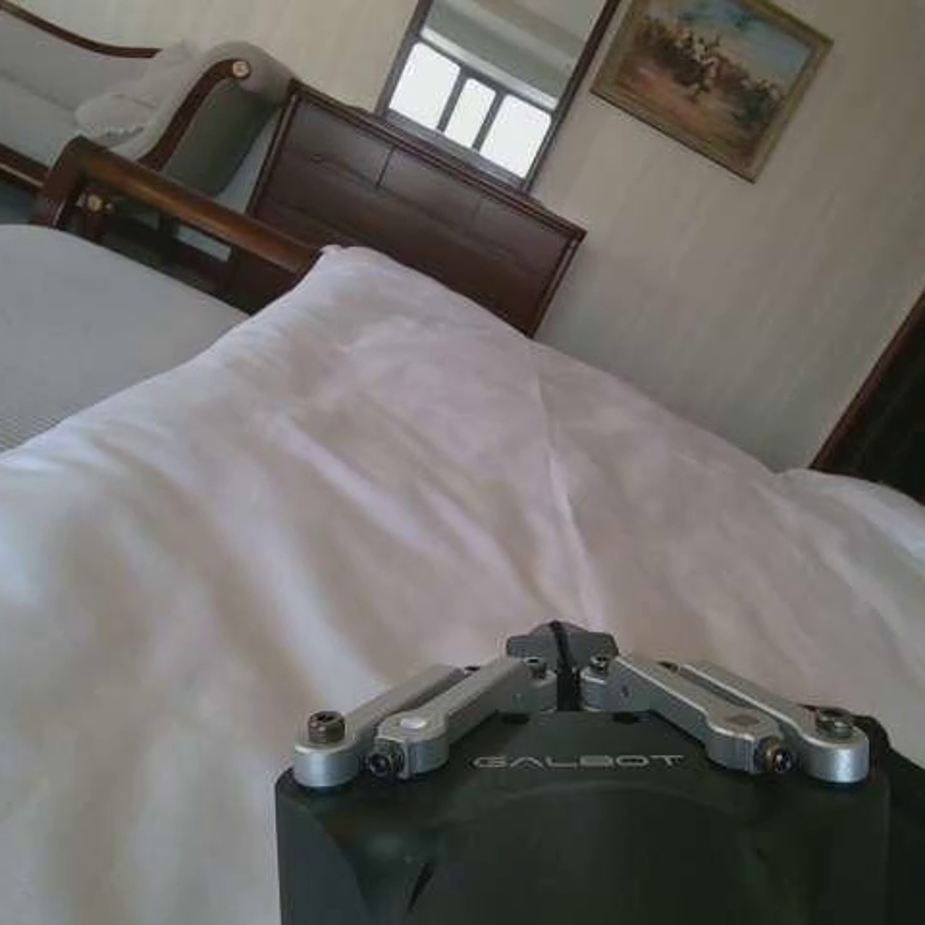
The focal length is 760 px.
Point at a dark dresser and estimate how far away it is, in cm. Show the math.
Location: (415, 191)
Edges: (274, 152), (561, 275)
Size in pixels = sqrt((561 - 274)^2 + (275 - 152)^2) = 312 px
True size: about 109.9 cm
Depth = focal length * true size / size in pixels = 760 * 109.9 / 312 = 267.7 cm
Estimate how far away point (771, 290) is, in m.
3.364
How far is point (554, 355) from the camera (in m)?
1.263
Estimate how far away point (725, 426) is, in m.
3.571
